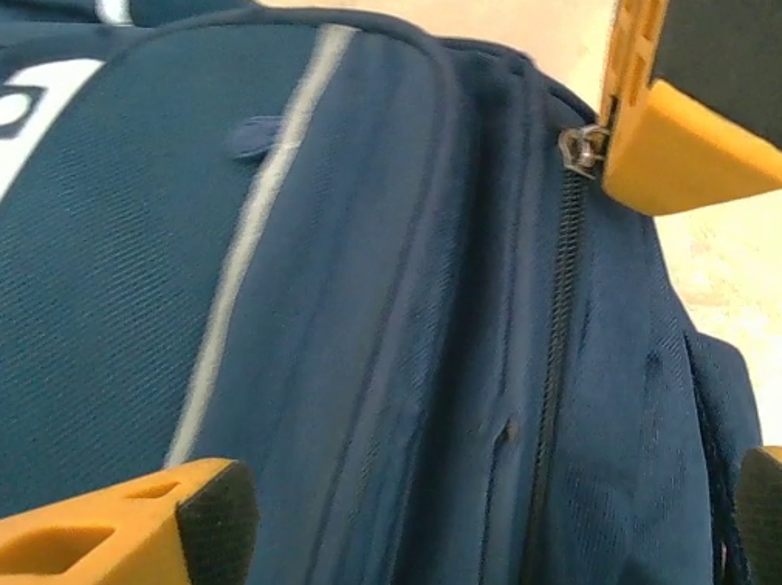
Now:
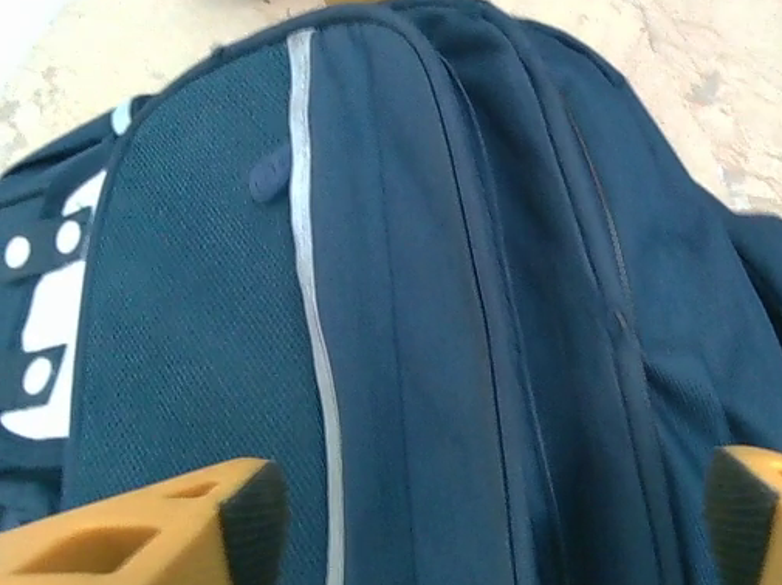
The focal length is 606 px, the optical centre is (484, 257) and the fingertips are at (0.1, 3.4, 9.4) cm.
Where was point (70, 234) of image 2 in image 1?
[13, 107]
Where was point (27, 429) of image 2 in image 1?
out of view
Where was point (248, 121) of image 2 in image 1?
[251, 84]
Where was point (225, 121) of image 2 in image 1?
[230, 75]
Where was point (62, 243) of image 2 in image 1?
out of view
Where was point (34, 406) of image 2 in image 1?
out of view
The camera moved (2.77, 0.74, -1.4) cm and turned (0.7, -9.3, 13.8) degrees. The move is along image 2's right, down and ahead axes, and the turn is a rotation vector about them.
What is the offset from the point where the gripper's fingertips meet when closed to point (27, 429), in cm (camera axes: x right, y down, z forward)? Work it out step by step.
Match in image 1: out of view, so can't triangulate
Depth by eye ≈ 23.2 cm
Right of the camera ≈ -17.8 cm
Down from the camera ≈ 6.7 cm
From the fingertips = (right, down, depth) - fingertips = (-17.8, 6.7, 23.2) - (0.1, 3.4, 9.4) = (-17.9, 3.3, 13.8) cm
Between the fingers? no
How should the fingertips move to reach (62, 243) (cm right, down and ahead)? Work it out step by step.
Match in image 1: out of view, so can't triangulate
Depth by eye ≈ 26.7 cm
Right of the camera ≈ -18.9 cm
Down from the camera ≈ -0.6 cm
From the fingertips = (right, down, depth) - fingertips = (-18.9, -0.6, 26.7) - (0.1, 3.4, 9.4) = (-19.0, -4.0, 17.3) cm
Between the fingers? no
